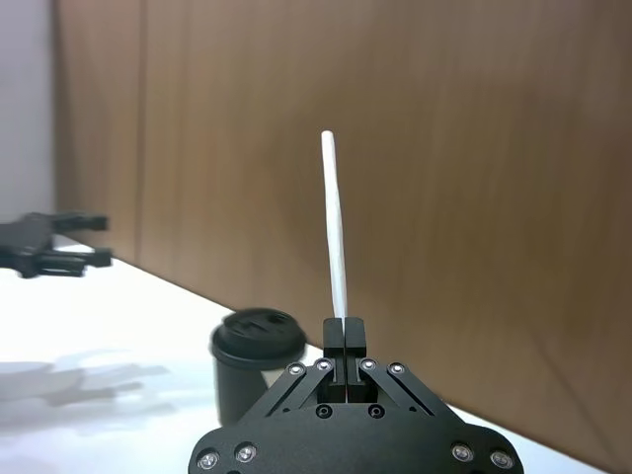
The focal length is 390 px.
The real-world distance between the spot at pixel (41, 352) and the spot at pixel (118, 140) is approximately 46.2 cm.
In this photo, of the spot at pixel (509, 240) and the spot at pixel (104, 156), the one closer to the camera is the spot at pixel (509, 240).
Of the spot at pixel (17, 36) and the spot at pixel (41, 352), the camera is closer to the spot at pixel (41, 352).
